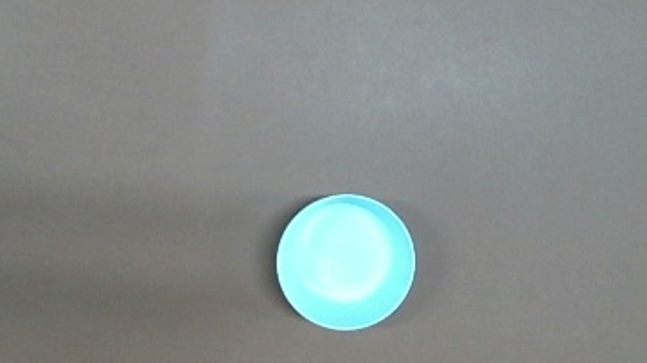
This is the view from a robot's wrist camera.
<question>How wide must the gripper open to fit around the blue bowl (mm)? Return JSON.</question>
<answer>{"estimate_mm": 120}</answer>
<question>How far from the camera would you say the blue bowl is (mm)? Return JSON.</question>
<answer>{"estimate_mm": 632}</answer>
